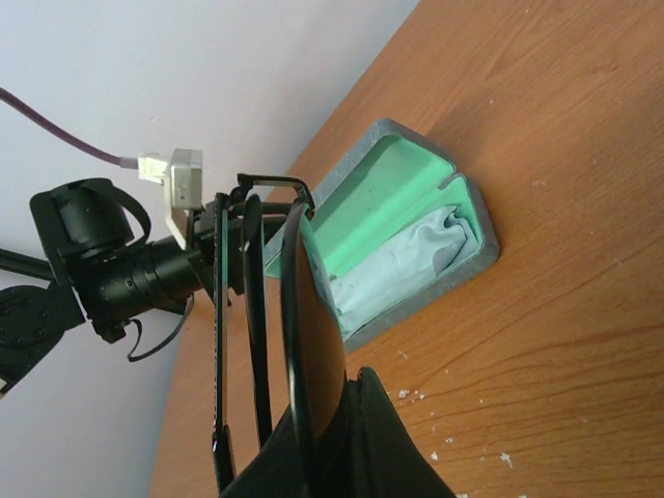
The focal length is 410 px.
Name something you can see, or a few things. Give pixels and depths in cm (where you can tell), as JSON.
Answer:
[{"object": "sunglasses", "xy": [316, 311]}, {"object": "pale blue cloth", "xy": [399, 265], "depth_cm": 29.1}, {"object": "case", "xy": [415, 208], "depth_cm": 28.8}]

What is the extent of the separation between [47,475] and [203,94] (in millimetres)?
658

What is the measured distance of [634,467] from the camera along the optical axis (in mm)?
149

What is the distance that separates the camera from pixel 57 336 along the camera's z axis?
0.316 metres

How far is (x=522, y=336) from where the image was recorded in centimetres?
20.4

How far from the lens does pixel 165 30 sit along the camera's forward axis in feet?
1.547

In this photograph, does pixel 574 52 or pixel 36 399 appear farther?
pixel 36 399

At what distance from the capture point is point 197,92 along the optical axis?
53.4 cm

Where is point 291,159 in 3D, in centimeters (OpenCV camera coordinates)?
(-6.3, -13.6, 62.9)

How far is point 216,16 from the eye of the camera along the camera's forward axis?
1.517 feet

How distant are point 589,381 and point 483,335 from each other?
0.059m

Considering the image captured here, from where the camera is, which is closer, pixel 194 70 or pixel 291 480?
pixel 291 480

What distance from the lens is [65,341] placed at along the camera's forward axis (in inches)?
30.54

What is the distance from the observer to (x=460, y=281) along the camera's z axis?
241 millimetres

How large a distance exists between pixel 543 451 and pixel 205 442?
18.02 inches

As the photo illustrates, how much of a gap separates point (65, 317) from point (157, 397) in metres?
0.568

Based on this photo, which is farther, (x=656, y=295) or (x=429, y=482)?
(x=656, y=295)

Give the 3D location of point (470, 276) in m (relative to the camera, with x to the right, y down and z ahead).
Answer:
(0.081, 0.017, 0.238)
